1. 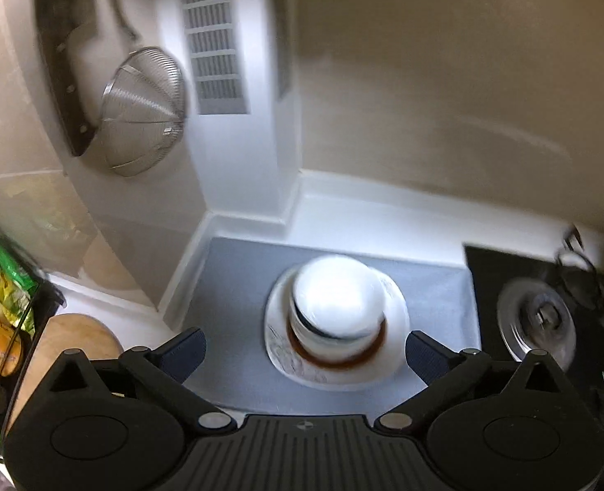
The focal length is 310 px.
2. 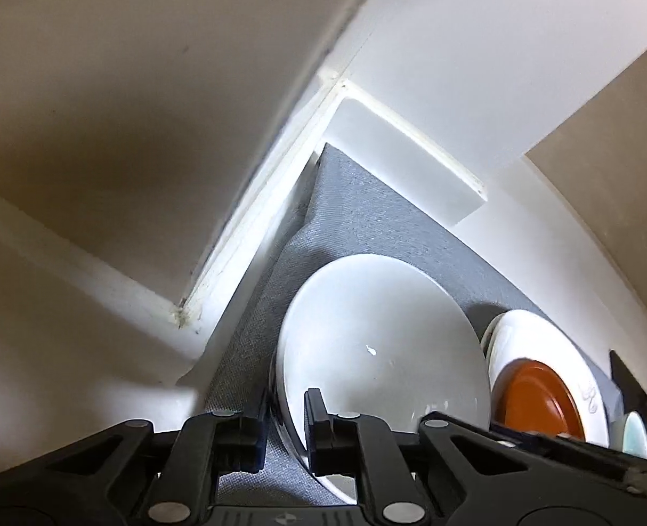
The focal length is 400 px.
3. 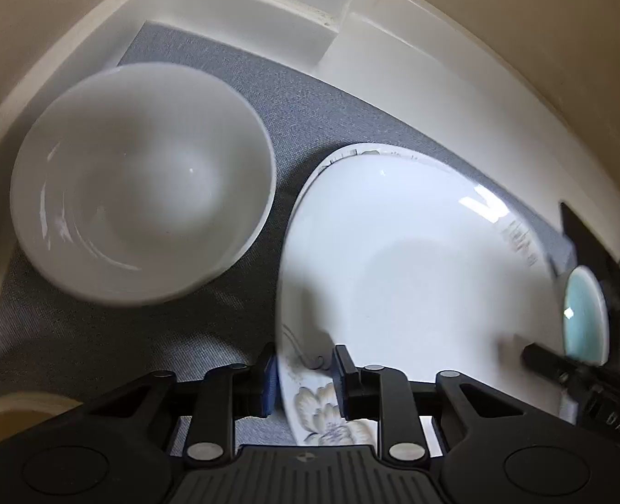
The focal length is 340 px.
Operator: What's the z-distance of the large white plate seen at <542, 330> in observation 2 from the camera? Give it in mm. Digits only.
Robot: 300
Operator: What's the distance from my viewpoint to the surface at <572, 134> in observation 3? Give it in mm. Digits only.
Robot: 348
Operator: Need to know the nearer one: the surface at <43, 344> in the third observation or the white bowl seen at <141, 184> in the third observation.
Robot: surface at <43, 344> in the third observation
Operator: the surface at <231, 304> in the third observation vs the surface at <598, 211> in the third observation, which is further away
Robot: surface at <598, 211> in the third observation
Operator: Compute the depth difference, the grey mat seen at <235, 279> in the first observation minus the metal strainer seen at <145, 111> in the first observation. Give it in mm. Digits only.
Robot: 237
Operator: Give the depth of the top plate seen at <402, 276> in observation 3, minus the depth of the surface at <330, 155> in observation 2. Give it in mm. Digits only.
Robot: -71
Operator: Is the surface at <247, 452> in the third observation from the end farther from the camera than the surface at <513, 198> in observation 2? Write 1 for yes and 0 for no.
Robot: 0
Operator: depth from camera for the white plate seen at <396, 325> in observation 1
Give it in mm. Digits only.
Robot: 433
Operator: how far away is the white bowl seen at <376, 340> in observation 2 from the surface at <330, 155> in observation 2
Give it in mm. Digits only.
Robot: 139
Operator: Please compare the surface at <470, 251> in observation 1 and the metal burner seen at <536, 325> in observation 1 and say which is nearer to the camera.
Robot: metal burner seen at <536, 325> in observation 1
